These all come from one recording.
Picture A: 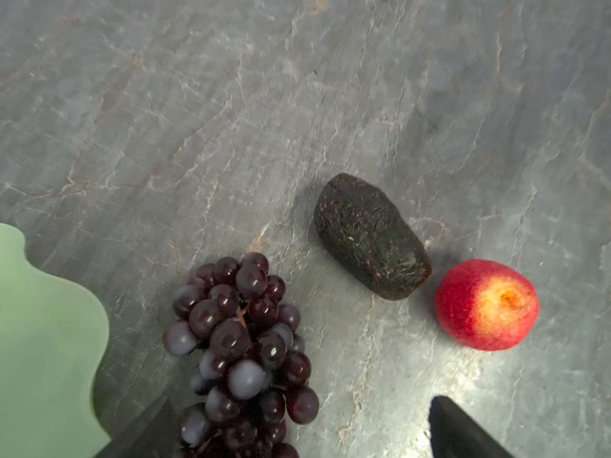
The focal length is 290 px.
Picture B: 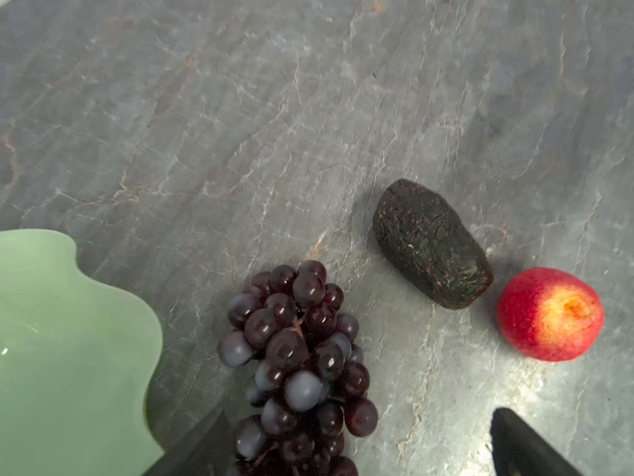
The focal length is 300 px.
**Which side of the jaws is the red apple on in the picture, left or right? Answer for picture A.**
right

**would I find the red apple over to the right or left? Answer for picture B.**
right

